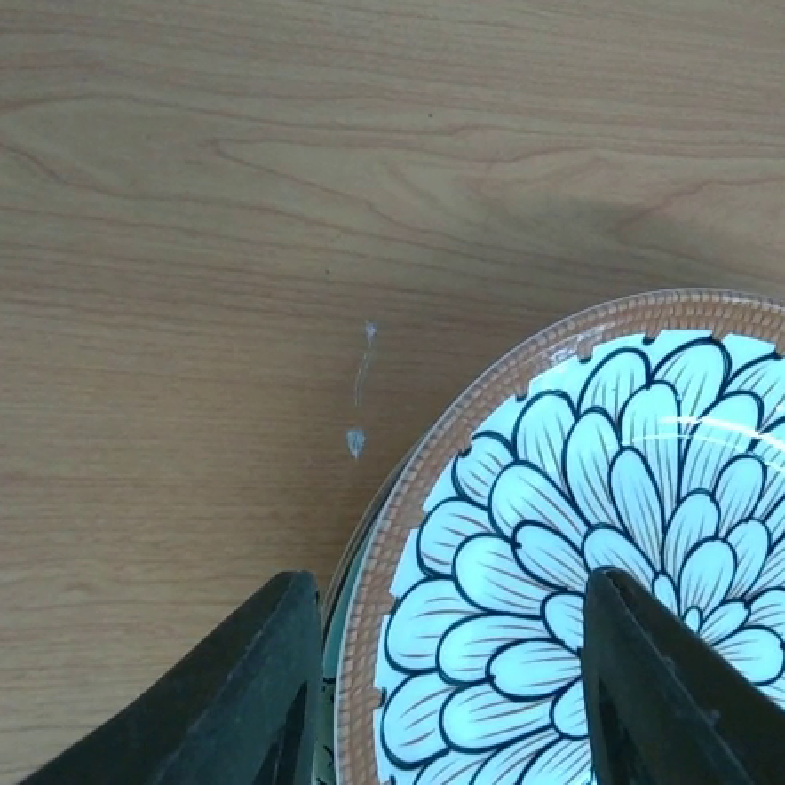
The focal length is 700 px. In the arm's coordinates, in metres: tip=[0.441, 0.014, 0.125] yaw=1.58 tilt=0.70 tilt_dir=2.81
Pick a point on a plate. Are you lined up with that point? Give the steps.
Plate: at (707, 443)
Going straight down, the gripper lands at: (372, 575)
Gap right in the image ~ 0.107 m
Gap up in the image ~ 0.035 m
Image right, in the arm's axes = (cos(yaw), sin(yaw)) = (cos(1.58), sin(1.58)) = (-0.009, 1.000)
Image up, in the arm's axes = (-sin(yaw), cos(yaw)) = (-1.000, -0.009)
Move = gap right * image right + gap up * image up = 0.107 * (-0.009, 1.000) + 0.035 * (-1.000, -0.009) = (-0.036, 0.107) m
Target = tip + move = (0.441, 0.014) + (-0.036, 0.107) = (0.405, 0.121) m
Distance to move = sqrt((-0.036)**2 + 0.107**2) = 0.113 m
Lined up (within 0.02 m)? 0.113 >= 0.02, so no
